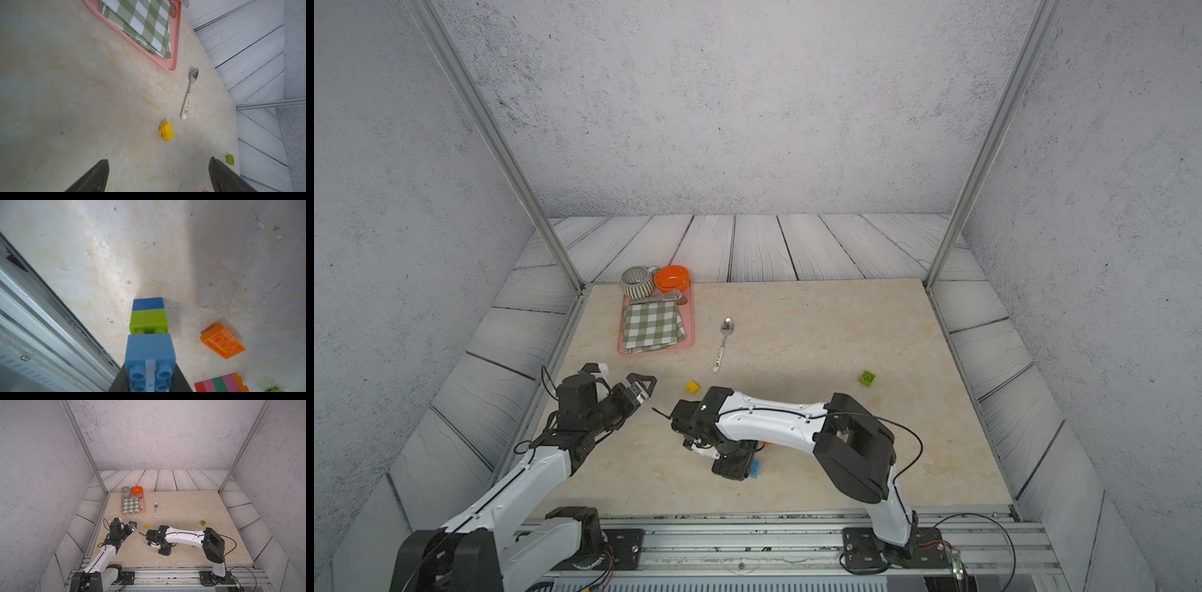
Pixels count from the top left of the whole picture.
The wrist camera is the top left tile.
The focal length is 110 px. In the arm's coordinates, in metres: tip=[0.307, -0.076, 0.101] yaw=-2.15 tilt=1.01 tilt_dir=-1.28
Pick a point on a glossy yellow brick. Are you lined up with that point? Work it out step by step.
Glossy yellow brick: pixel (166, 131)
Spot straight below the gripper: (112, 150)
Gap right in the picture ≈ 0.103 m
Gap up in the picture ≈ 0.025 m
Picture right, in the arm's axes = (cos(yaw), sin(yaw)) = (cos(-2.15), sin(-2.15)) = (-0.547, -0.837)
Picture up, in the arm's axes = (-sin(yaw), cos(yaw)) = (0.837, -0.547)
Move = gap right · picture right + gap up · picture up = 0.103 · (-0.547, -0.837) + 0.025 · (0.837, -0.547) = (-0.035, -0.100) m
Goal = tip + move = (0.307, -0.076) + (-0.035, -0.100) = (0.272, -0.176) m
Length of the move = √((-0.035)² + (-0.100)²) = 0.106 m
Lined up (within 0.02 m)? 0.106 ≥ 0.02, so no
